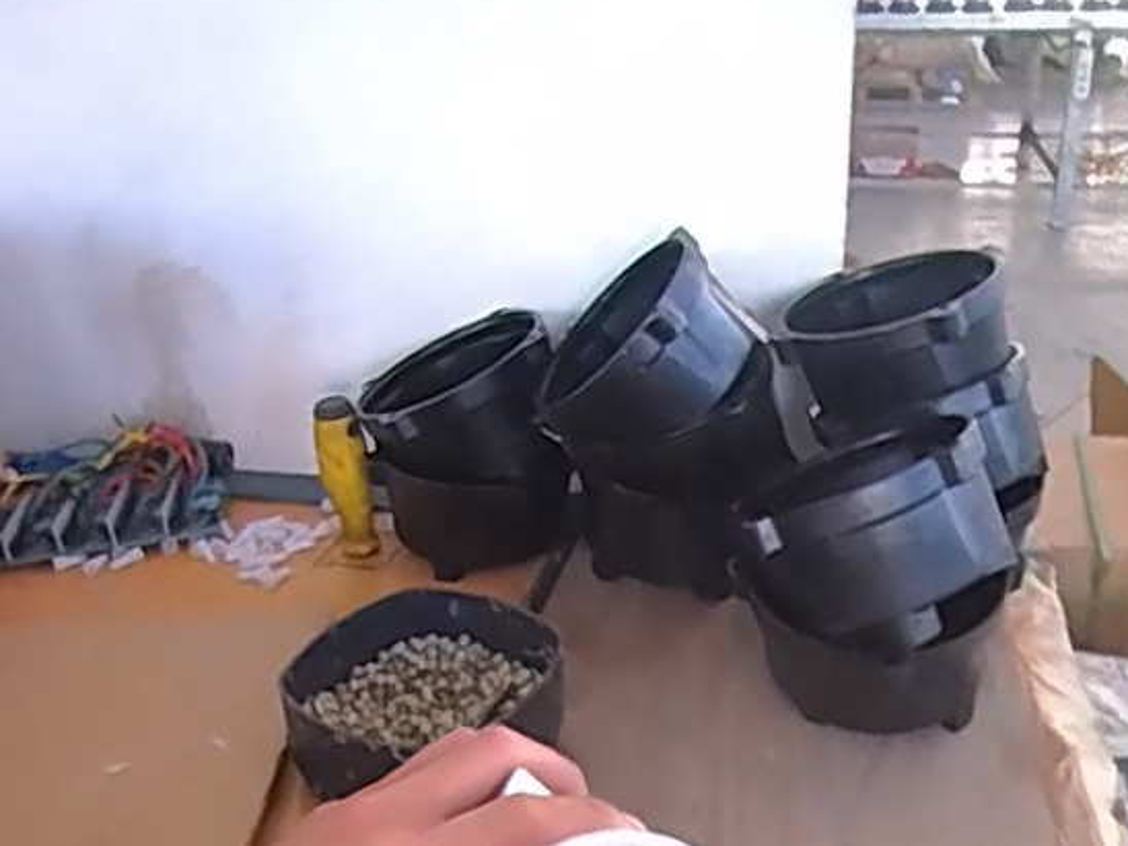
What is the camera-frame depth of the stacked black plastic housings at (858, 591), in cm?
57.6
